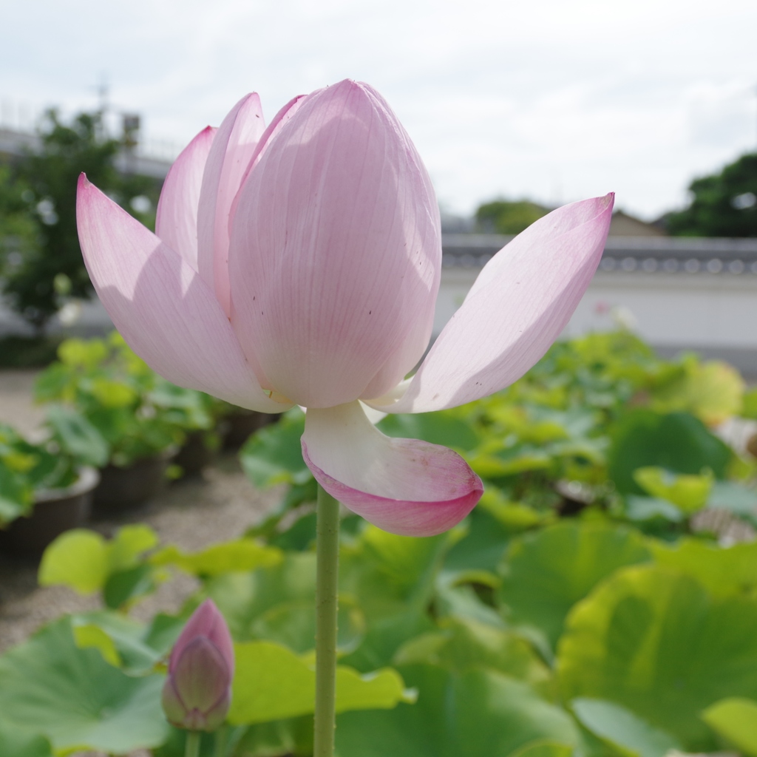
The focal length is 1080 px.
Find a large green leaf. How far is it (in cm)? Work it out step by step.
Location: (295, 685)
Edges: (234, 682), (413, 694)
Size in the image = √((413 − 234)² + (694 − 682)²) = 179 px
True size ≈ 9.7 cm
Distance from the camera = focal length × true size ÷ size in the image = 1080 × 9.7 ÷ 179 = 58.5 cm
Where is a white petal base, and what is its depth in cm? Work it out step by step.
Location: (388, 473)
Edges: (304, 434), (467, 512)
Size in the image = √((467 − 304)² + (512 − 434)²) = 181 px
True size ≈ 6.6 cm
Distance from the camera = focal length × true size ÷ size in the image = 1080 × 6.6 ÷ 181 = 39.4 cm
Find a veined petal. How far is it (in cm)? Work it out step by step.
Location: (335, 251)
Edges: (324, 406), (347, 81)
Size in the image = √((347 − 324)² + (406 − 81)²) = 326 px
True size ≈ 12.1 cm
Distance from the camera = focal length × true size ÷ size in the image = 1080 × 12.1 ÷ 326 = 40.1 cm
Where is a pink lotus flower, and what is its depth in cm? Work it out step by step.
Location: (335, 293)
Edges: (81, 180), (516, 376)
Size in the image = √((516 − 81)² + (376 − 180)²) = 477 px
True size ≈ 17.9 cm
Distance from the camera = focal length × true size ÷ size in the image = 1080 × 17.9 ÷ 477 = 40.5 cm
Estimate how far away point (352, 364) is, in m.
0.410
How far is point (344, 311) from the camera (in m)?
0.402
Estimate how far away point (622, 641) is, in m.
0.846
